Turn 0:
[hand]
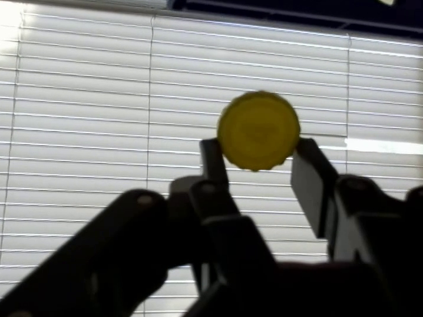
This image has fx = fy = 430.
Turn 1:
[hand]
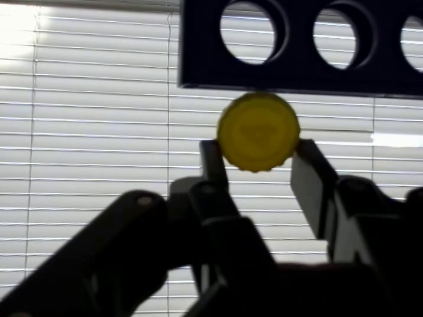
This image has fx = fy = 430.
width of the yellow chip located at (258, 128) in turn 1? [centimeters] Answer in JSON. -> {"value_cm": 3.0}
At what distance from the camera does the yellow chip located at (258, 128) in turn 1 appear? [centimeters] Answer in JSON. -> {"value_cm": 15.8}
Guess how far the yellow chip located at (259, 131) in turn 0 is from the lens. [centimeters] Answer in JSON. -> {"value_cm": 15.7}
